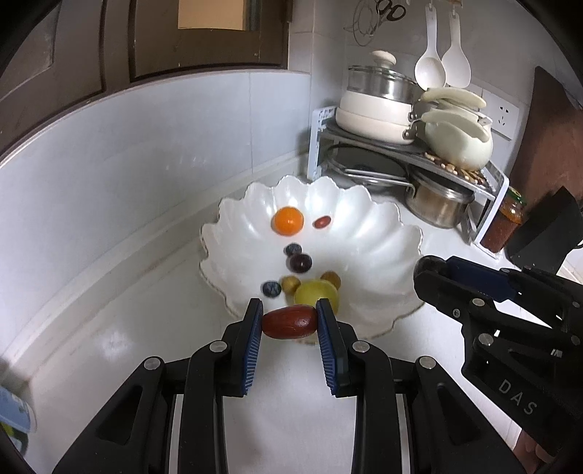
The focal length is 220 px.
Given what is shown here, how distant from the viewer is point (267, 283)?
260mm

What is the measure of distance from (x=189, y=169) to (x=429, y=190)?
423mm

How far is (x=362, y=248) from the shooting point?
32.6 cm

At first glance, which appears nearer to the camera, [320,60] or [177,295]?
[177,295]

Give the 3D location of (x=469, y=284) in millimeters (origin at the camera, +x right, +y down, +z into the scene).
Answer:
(118, 24, 110)

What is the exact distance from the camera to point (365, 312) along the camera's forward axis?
0.239m

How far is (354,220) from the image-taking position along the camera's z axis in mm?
350

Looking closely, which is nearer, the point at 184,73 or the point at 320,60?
the point at 184,73

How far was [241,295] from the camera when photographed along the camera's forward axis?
23.7 centimetres

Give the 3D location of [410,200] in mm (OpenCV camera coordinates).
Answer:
(257, -98, 418)

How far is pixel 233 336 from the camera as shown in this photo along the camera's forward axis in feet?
0.283

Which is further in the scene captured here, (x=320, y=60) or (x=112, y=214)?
(x=320, y=60)

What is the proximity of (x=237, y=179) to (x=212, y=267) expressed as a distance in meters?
0.214

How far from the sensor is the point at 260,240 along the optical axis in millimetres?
328

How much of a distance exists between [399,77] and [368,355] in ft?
1.455

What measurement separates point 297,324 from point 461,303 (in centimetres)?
8.6

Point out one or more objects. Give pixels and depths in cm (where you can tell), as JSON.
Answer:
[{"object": "red-brown date", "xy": [290, 323], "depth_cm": 11.0}, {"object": "bottle", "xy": [15, 408]}, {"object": "white scalloped bowl", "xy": [368, 233], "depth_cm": 33.3}, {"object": "orange fruit", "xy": [287, 220], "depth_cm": 32.3}, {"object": "green fruit", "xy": [317, 294]}]

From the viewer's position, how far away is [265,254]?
312mm
